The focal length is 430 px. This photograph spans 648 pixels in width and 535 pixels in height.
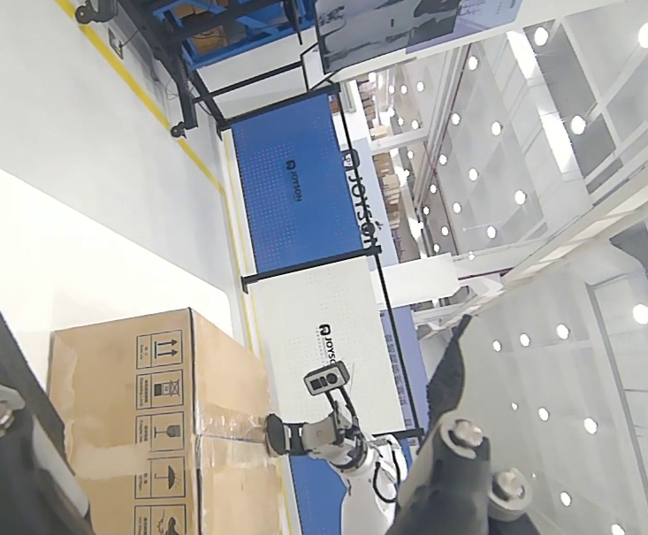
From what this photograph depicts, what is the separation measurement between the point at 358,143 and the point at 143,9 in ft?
7.582

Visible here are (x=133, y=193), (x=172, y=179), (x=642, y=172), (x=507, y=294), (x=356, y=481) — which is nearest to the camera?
(x=356, y=481)

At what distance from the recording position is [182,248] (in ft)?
7.855

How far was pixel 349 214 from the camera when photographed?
3.547 m

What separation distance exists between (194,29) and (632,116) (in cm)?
397.9

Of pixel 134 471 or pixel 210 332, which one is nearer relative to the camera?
pixel 134 471

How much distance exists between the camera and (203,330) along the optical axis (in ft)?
1.319

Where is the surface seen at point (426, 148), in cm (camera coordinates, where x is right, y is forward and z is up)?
(147.0, 668.0, 173.6)

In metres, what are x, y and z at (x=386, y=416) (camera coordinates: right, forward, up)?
(0.465, 3.190, -1.100)

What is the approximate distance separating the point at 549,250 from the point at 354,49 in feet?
11.202

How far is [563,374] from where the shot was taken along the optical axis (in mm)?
5695

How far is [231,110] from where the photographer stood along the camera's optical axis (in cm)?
385.7

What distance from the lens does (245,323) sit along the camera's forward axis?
336.9 cm

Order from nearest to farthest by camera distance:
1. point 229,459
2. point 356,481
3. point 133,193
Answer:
point 229,459, point 356,481, point 133,193

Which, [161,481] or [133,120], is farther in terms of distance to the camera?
[133,120]

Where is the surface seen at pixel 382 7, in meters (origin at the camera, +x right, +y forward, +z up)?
(0.314, 2.486, 1.427)

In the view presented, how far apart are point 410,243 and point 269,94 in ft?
11.317

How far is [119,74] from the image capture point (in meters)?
2.066

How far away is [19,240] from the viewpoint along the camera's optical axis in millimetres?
379

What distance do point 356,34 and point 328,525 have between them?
3330 millimetres

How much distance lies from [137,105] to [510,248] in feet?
15.092

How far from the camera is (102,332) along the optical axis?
384mm

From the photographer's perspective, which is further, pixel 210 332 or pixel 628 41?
pixel 628 41
